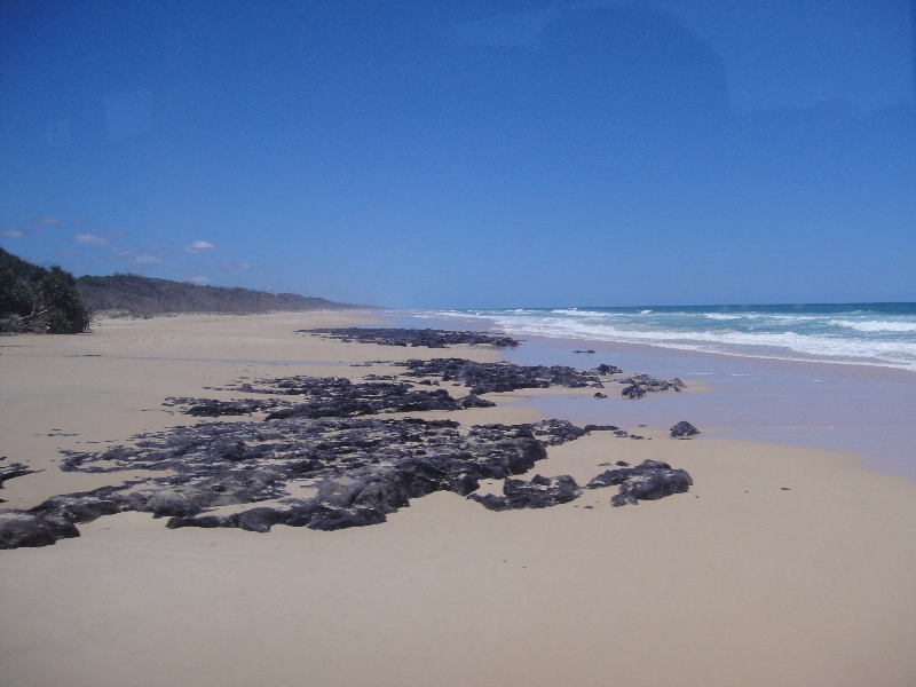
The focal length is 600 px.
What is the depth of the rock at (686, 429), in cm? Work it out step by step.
Opposite edges: (670, 433), (699, 430)
Real size: about 38.3 cm
Apparent size = sqrt((699 - 670)^2 + (433 - 430)^2) = 29 px
Depth = focal length * real size / apparent size = 600 * 38.3 / 29 = 792.4 cm
